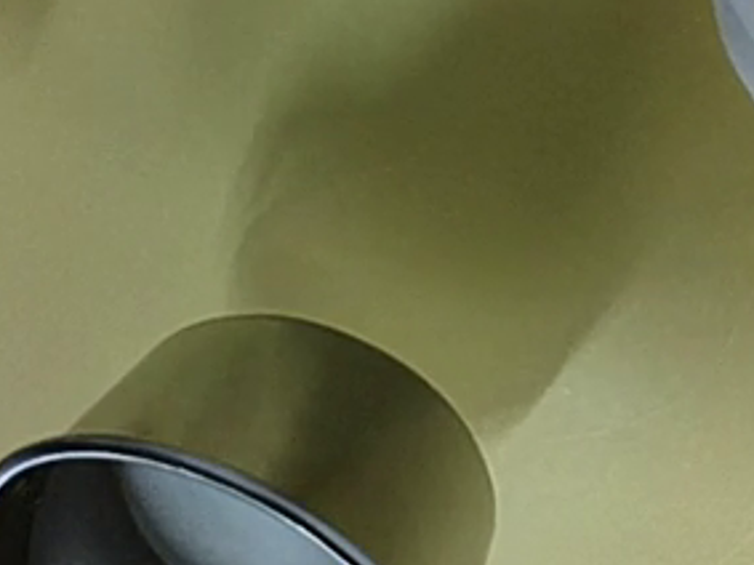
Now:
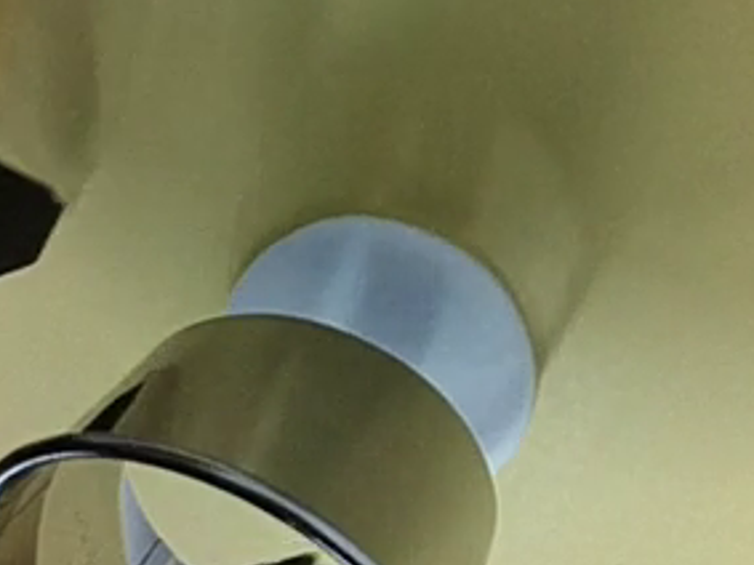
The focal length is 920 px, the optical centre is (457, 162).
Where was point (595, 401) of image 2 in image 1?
hidden
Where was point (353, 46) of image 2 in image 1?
[239, 108]
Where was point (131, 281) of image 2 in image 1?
[58, 308]
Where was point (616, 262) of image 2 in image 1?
[486, 325]
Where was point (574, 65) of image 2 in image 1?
[442, 137]
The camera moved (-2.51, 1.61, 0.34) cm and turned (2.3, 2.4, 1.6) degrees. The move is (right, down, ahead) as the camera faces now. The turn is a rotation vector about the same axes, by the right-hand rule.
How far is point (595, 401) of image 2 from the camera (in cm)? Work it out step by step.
Same point in image 1: hidden, so can't triangulate
Depth ≈ 14.5 cm
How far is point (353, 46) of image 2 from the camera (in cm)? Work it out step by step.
Same point in image 1: (239, 108)
Lens distortion: small
With the camera's turn undone = (239, 108) rotated by (-2.3, -2.4, -1.6) degrees = (197, 151)
Disparity in x = 197 − 353 = -156 px
Pixels from centre = 197 − 457 = -260 px
Depth = (focal length × move right − pixels from centre × move ahead) / disparity = (920 × (-2.51) − (-260) × 0.34) / (-156) = (-2309.2 − (-88.4)) / (-156) = -2220.8 / (-156) = 14.2 cm
